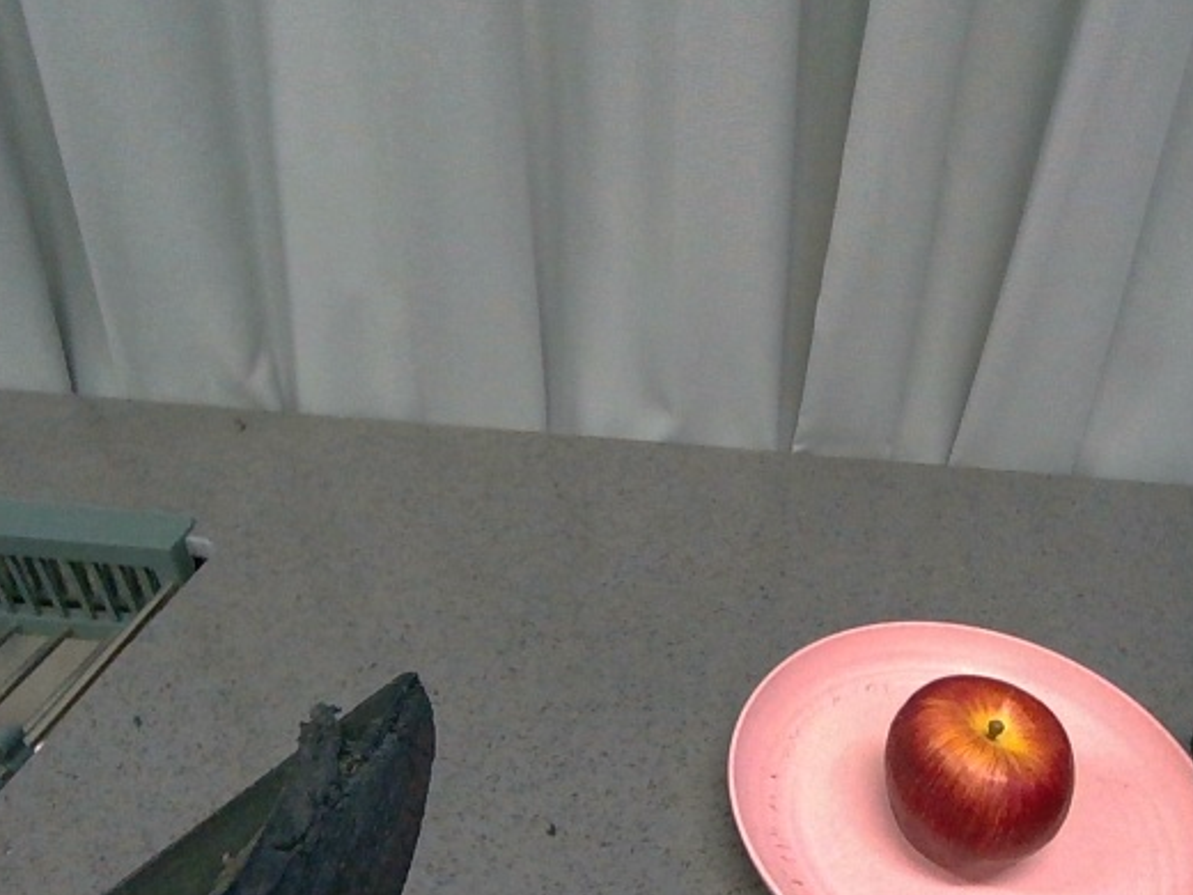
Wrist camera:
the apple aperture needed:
0.076 metres.
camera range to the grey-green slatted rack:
0.590 metres.
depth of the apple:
0.372 metres.
